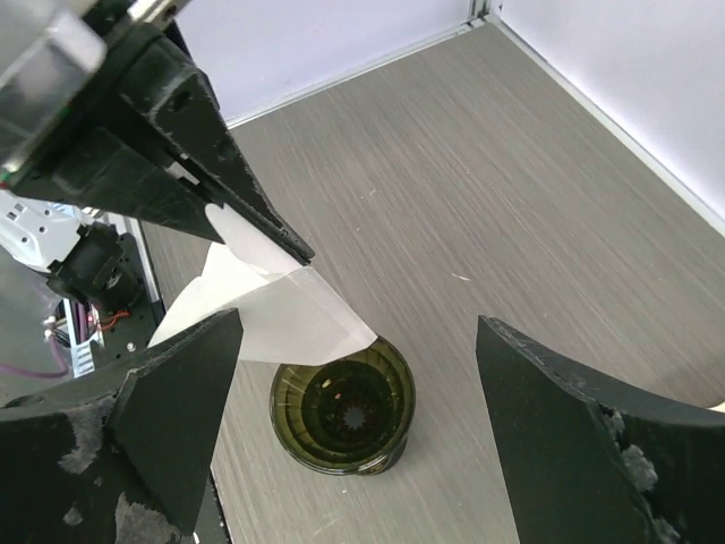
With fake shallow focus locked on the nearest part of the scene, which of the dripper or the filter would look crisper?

the filter

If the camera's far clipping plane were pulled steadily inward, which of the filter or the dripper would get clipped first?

the dripper

